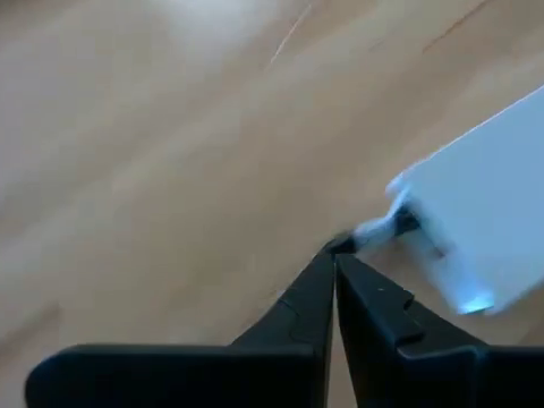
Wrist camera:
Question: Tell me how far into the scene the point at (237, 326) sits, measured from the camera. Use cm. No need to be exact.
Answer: That's 17 cm.

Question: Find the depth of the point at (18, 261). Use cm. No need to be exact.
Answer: Approximately 19 cm.

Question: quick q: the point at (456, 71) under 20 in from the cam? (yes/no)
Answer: yes

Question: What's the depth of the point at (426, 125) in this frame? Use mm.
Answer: Somewhere near 191 mm.

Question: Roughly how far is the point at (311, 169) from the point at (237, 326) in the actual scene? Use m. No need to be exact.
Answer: It comes to 0.09 m.

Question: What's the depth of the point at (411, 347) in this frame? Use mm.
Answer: Around 55 mm.

